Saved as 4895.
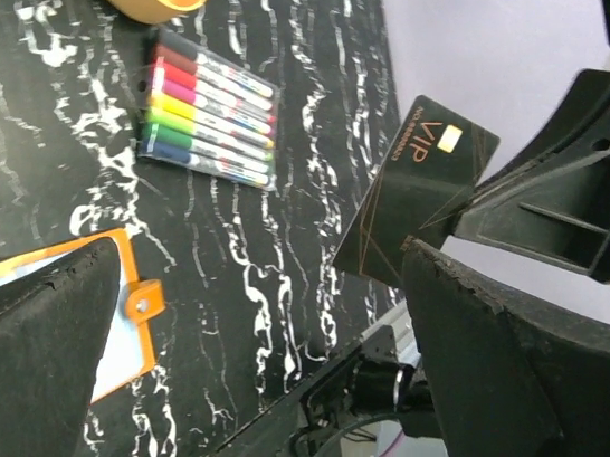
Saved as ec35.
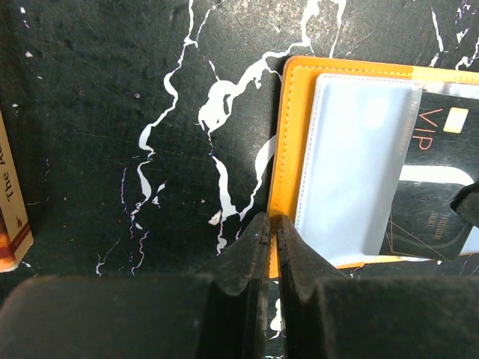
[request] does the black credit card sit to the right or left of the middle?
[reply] right
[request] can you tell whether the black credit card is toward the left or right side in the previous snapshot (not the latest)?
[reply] right
